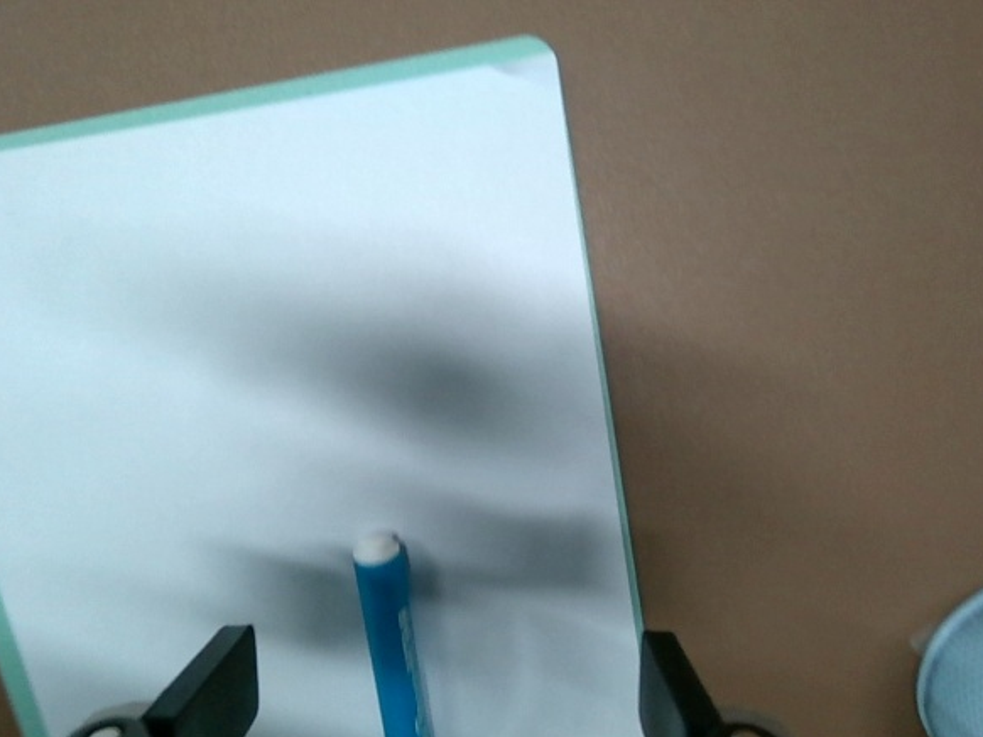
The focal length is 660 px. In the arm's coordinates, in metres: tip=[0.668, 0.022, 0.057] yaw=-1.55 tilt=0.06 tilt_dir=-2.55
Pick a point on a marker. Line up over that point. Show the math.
Marker: pixel (397, 678)
Spot straight below the gripper: (458, 557)
Error right in the picture ~ -0.021 m
Error up in the picture ~ -0.038 m
Picture right, in the arm's axes = (cos(yaw), sin(yaw)) = (cos(-1.55), sin(-1.55)) = (0.021, -1.000)
Picture up, in the arm's axes = (-sin(yaw), cos(yaw)) = (1.000, 0.021)
Move = error right * picture right + error up * picture up = -0.021 * (0.021, -1.000) + (-0.038) * (1.000, 0.021) = (-0.038, 0.020) m
New position = tip + move = (0.668, 0.022) + (-0.038, 0.020) = (0.630, 0.042) m
Distance to move = sqrt((-0.038)**2 + 0.020**2) = 0.043 m
Lined up to begin with (within 0.02 m)? 0.043 >= 0.02, so no
